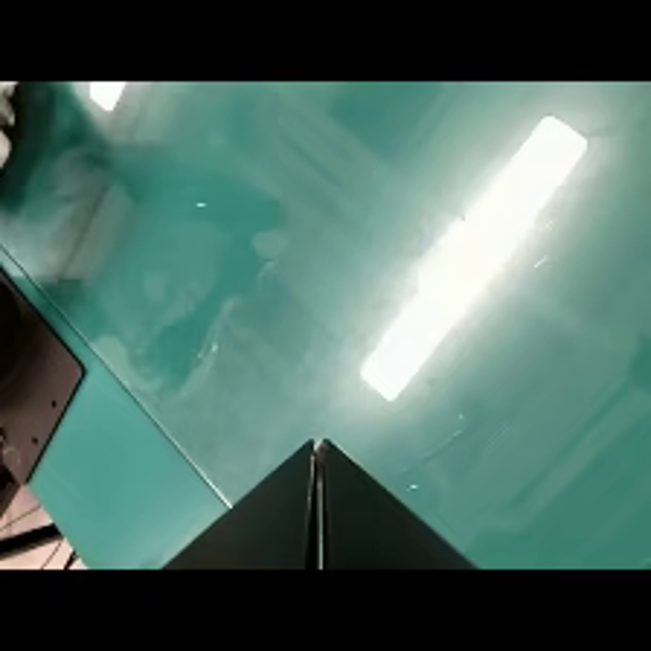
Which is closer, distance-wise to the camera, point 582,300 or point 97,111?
point 582,300

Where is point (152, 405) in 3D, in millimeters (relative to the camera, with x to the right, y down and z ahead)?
(-115, 39, 588)

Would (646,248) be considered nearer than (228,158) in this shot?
Yes

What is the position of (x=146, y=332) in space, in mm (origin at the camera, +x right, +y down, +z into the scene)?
(-119, -25, 583)

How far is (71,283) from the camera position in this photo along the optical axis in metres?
0.63

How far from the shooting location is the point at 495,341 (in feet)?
1.39

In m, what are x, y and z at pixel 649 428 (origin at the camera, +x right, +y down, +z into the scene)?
(0.210, 0.038, 0.382)

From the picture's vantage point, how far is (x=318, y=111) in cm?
47.1

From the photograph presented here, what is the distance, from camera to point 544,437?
0.41 metres

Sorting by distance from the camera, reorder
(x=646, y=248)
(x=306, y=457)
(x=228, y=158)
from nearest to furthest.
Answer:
(x=306, y=457) → (x=646, y=248) → (x=228, y=158)

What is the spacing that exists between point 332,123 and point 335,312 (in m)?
0.13

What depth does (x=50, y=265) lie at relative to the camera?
640 millimetres

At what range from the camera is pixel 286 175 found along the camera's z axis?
1.612 ft

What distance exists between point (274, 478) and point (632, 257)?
32.0 centimetres

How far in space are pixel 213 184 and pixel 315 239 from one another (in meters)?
0.10

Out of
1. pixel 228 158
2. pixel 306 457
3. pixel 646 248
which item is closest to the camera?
pixel 306 457

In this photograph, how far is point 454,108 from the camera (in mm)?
421

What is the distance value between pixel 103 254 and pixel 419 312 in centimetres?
30.3

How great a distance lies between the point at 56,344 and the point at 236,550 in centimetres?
57.7

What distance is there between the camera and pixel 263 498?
13.0cm

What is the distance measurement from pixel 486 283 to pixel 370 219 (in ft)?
0.30

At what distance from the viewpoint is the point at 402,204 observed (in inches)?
17.57

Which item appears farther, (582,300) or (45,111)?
(45,111)
